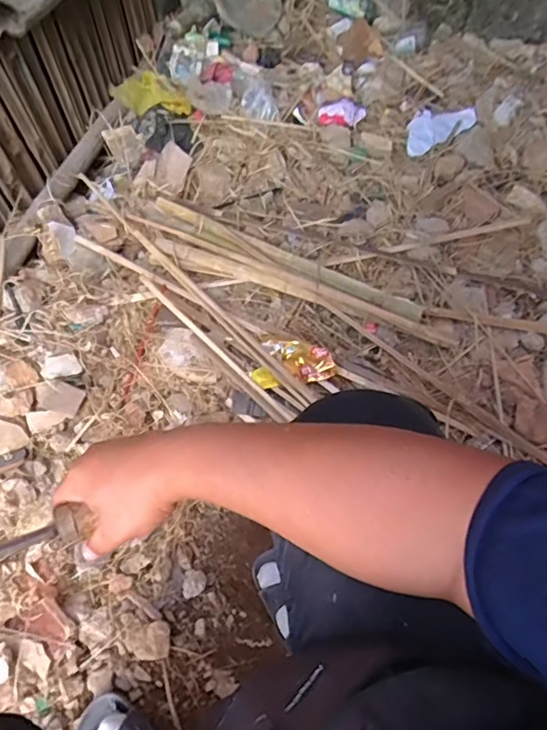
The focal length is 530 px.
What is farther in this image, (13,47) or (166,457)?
(13,47)

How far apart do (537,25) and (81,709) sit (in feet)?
5.84

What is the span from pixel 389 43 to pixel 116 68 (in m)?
0.68

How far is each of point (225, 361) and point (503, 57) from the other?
1.13 m

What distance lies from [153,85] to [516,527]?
1281mm

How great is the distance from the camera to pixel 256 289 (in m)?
0.98

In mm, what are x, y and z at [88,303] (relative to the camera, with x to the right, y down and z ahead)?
(-332, -111, 948)

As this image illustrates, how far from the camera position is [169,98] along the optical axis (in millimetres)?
1220

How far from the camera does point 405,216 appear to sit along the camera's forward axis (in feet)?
3.53

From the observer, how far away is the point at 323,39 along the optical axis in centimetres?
137.2

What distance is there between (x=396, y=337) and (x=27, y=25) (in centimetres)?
81.5

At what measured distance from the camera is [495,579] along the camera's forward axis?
28.9 cm

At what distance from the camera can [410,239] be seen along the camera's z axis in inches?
40.06

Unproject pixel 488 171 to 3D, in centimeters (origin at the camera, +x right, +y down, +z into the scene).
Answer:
(45.8, -41.1, 112.6)

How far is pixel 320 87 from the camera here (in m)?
1.25

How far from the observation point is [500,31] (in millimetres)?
1381

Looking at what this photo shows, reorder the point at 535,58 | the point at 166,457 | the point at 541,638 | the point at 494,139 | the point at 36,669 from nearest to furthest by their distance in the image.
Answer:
the point at 541,638 < the point at 166,457 < the point at 36,669 < the point at 494,139 < the point at 535,58

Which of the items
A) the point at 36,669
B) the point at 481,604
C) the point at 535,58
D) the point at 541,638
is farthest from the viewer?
the point at 535,58

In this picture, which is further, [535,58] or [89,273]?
[535,58]

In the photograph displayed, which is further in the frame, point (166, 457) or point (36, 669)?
point (36, 669)

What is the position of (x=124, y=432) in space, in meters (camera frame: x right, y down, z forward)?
(-0.239, 0.107, 0.846)

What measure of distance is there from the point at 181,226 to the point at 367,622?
0.82m

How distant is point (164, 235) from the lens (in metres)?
1.04
